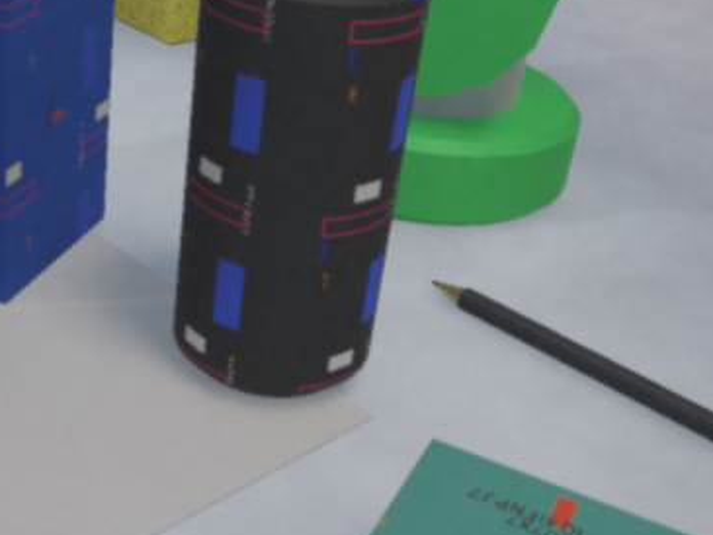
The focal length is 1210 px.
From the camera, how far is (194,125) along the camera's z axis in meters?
0.326

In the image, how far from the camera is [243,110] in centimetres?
30.7

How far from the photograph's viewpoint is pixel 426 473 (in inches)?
10.86

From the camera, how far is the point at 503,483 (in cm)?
27.7

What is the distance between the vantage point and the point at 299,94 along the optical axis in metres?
0.301
